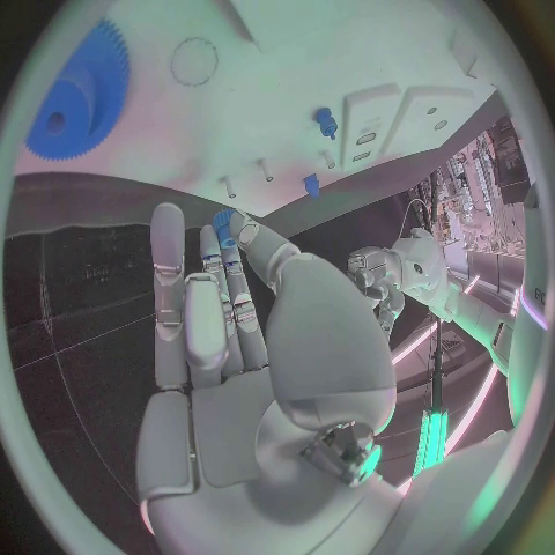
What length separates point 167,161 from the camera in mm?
90

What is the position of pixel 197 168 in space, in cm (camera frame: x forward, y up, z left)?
(11.4, 7.6, 6.6)

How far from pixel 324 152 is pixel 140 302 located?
67.6cm

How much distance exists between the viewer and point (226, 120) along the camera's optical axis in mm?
83

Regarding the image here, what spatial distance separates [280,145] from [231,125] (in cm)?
5.4

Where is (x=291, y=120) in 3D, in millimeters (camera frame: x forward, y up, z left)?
(101, 100, -15)

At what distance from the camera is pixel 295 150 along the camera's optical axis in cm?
14.1

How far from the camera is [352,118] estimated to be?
0.098m

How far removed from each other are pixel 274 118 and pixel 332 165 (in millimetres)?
92

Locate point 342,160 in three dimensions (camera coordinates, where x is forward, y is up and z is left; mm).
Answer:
(169, 122, -91)

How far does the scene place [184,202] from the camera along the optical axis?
0.155 metres

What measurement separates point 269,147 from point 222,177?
5.4 centimetres

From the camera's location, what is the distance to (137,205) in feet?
0.378

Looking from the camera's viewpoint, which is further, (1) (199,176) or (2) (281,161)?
(2) (281,161)

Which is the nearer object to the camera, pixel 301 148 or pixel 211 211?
pixel 301 148

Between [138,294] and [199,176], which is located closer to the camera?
[199,176]

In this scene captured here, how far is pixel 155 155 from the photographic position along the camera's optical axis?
79 mm

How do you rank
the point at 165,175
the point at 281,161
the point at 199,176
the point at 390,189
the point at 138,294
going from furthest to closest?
1. the point at 138,294
2. the point at 390,189
3. the point at 281,161
4. the point at 199,176
5. the point at 165,175

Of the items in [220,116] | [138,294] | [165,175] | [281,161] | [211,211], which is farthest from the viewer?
[138,294]

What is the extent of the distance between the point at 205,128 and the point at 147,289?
616 mm

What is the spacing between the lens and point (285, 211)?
0.330 metres

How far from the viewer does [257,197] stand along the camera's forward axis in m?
0.219

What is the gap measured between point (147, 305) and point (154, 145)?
0.606 metres
